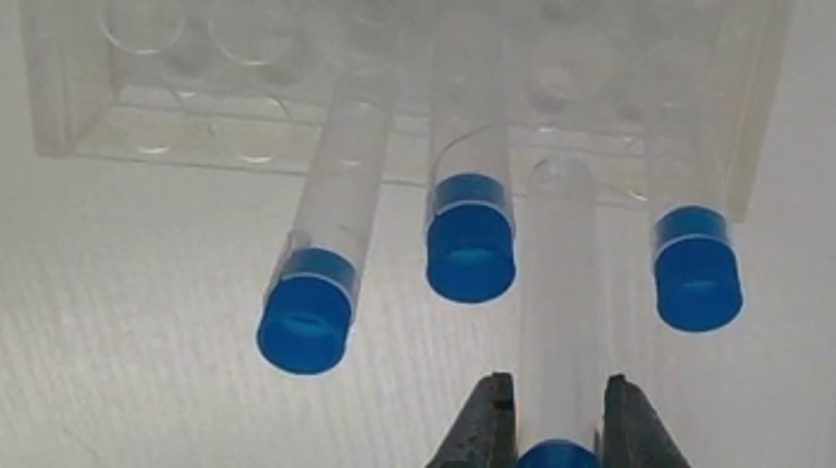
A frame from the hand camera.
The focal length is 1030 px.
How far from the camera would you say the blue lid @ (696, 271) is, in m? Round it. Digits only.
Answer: 0.15
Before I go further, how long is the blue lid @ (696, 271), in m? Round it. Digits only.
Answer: 0.02
